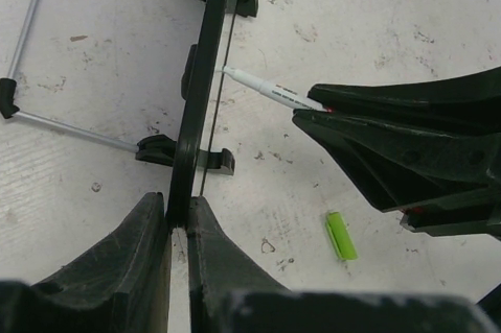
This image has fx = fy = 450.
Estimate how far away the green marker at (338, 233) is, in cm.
37.7
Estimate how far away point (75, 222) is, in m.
0.30
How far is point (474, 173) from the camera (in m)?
0.19
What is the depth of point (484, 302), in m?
0.44
